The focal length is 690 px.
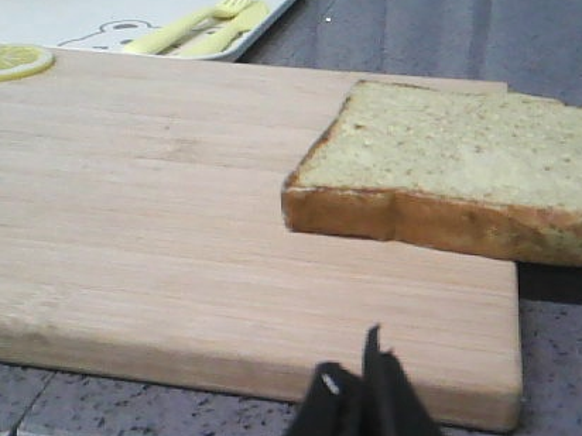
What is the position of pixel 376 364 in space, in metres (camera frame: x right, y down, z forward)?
(0.013, 0.023, 0.108)

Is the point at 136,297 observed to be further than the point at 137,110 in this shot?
No

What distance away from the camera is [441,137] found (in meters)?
0.28

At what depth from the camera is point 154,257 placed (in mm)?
238

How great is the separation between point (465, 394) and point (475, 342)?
18 mm

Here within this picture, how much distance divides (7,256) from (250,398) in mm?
100

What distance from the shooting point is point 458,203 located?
231 mm

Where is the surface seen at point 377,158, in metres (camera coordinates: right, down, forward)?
(0.033, -0.022, 0.260)

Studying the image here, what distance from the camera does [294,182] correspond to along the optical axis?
0.800 ft

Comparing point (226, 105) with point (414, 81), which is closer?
point (226, 105)

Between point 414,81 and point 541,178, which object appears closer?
point 541,178

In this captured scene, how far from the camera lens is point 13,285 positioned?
0.23 metres

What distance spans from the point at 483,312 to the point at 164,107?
0.674 ft

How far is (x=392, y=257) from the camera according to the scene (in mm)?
236

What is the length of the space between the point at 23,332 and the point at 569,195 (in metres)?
0.18

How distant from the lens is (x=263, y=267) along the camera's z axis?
231mm

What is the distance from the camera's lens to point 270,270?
230 mm
